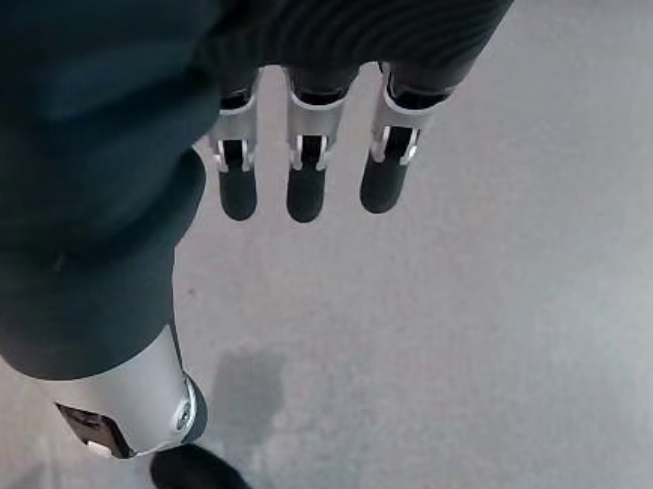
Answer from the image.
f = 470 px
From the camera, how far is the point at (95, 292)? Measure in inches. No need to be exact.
about 5 inches
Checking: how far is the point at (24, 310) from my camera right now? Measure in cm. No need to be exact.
about 13 centimeters
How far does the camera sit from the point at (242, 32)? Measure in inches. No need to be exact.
about 4 inches
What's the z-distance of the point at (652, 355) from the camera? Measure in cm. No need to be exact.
about 71 centimeters
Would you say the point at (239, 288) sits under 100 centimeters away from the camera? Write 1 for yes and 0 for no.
1
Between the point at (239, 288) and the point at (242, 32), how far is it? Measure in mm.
about 561 millimeters
